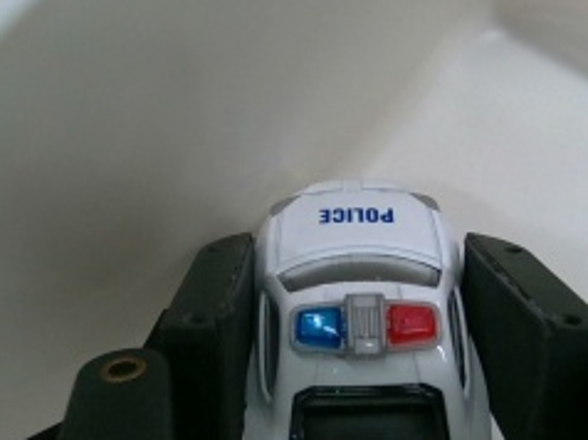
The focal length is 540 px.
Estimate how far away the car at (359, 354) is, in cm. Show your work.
True size ≈ 3.7 cm
Edges: (253, 354), (475, 354)
Apparent size = 475 - 253 = 222 px
Distance = focal length * true size / apparent size = 540 * 3.7 / 222 = 9.0 cm
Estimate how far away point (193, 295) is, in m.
0.078
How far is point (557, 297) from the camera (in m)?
0.077
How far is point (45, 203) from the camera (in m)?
0.071
